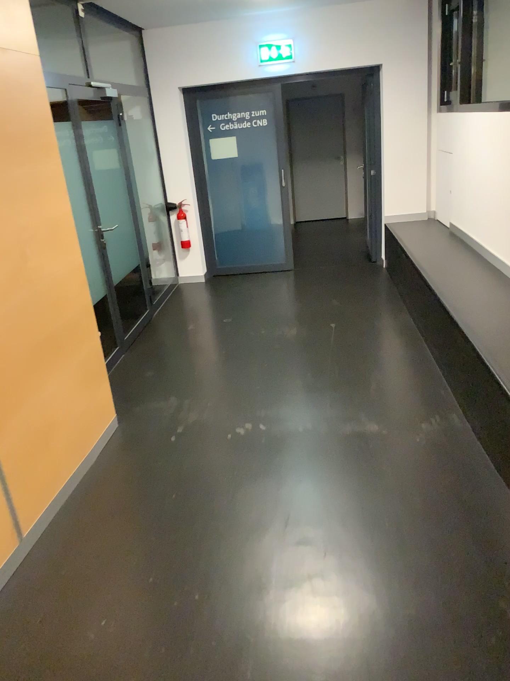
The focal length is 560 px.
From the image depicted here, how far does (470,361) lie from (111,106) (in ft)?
11.1

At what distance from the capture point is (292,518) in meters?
2.40

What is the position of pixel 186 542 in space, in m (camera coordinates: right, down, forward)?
(-0.28, 0.86, 2.30)

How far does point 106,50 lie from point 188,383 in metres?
2.82

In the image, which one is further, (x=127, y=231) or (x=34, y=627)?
(x=127, y=231)

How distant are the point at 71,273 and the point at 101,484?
108 centimetres

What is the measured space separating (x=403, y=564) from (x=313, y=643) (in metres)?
0.49

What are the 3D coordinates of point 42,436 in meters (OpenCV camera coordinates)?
(-0.94, 0.46, 2.50)

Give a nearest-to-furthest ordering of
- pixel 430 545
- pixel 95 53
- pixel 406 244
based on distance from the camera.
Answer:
pixel 430 545
pixel 95 53
pixel 406 244

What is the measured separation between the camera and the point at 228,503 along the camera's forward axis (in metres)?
2.56

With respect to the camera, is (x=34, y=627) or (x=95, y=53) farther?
(x=95, y=53)

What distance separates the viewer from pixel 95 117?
4254mm

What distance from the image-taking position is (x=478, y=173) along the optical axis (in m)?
4.36

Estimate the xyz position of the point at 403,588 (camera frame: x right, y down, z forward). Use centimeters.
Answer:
(52, 88, 195)

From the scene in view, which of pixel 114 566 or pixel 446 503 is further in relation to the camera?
pixel 446 503

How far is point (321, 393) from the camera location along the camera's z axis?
11.7ft

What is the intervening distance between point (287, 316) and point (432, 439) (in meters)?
2.25

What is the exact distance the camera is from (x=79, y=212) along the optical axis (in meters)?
4.00

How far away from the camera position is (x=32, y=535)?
238 centimetres

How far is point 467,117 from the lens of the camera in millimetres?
4414

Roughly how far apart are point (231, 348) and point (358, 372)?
111cm

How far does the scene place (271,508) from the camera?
2.49 meters

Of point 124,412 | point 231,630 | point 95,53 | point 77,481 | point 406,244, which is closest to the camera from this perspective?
point 231,630
